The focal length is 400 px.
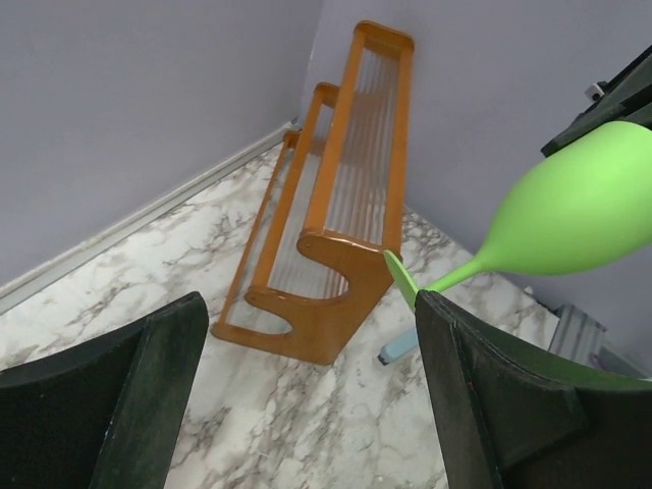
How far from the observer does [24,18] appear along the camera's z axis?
40.1 cm

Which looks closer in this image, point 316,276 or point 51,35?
point 51,35

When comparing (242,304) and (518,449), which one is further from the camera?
(242,304)

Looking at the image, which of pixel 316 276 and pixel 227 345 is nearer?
pixel 227 345

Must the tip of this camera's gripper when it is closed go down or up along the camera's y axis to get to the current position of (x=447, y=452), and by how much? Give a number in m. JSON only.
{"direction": "down", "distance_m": 0.039}

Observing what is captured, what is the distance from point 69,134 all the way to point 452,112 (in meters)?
0.628

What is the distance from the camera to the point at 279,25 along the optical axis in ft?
2.356

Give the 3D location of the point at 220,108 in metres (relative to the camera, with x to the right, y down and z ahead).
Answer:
(-0.200, -0.259, 0.729)

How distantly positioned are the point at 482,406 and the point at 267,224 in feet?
2.293

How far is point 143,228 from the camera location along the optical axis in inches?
27.23

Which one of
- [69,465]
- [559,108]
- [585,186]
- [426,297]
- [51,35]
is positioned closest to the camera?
[69,465]

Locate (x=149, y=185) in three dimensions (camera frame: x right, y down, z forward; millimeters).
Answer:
(-320, -113, 704)

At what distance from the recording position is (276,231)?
1.832ft

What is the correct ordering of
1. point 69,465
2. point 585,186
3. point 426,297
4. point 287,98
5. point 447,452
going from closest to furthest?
point 69,465
point 447,452
point 426,297
point 585,186
point 287,98

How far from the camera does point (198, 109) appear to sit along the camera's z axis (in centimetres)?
68.3

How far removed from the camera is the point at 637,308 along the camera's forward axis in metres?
0.762

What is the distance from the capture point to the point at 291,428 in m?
0.568

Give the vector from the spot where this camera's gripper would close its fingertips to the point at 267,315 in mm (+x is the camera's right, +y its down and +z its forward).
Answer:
(-95, 89, 508)

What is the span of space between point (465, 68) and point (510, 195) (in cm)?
53.1

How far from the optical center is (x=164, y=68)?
57.4 centimetres

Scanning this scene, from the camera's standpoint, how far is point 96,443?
7.7 centimetres

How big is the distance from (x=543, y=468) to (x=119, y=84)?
0.620 meters

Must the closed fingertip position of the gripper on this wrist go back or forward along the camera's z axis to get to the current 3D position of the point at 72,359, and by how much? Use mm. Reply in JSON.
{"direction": "back", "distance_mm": 66}

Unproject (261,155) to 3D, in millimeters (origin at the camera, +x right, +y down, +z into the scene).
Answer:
(-149, -206, 872)

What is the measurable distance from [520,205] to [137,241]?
24.29 inches

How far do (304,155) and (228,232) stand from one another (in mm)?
202

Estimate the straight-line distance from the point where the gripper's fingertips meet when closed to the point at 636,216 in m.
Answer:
0.200
